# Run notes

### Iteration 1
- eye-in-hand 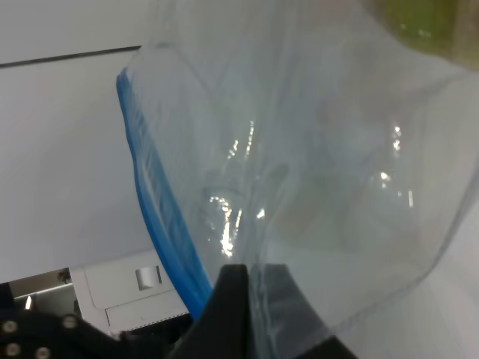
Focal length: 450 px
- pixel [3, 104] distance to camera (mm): 596
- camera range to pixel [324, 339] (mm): 84

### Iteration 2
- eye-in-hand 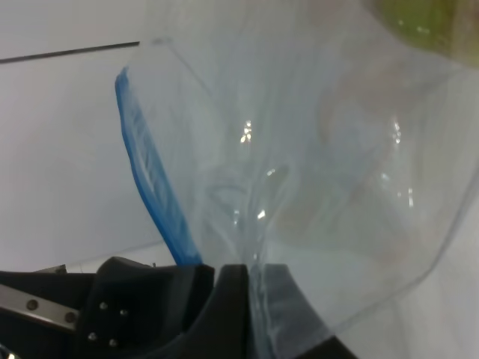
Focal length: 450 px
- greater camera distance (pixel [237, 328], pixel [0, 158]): pixel [0, 158]
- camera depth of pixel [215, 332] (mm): 84
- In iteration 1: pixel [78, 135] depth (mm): 644

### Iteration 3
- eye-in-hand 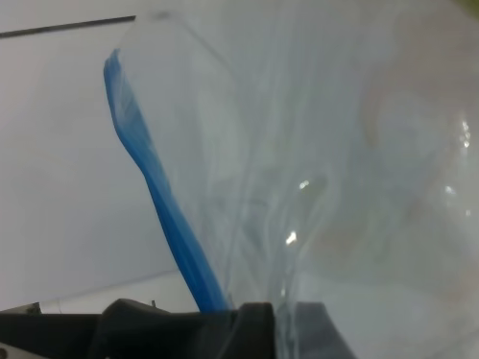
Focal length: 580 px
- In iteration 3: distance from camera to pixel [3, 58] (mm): 602
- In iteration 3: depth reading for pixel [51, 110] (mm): 638
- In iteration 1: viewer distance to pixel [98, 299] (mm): 1637
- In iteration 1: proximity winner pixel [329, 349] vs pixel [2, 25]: pixel [329, 349]
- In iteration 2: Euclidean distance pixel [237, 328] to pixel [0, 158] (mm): 545
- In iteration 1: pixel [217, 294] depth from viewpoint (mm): 97
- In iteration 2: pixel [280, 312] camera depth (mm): 92
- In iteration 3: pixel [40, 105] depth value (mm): 632
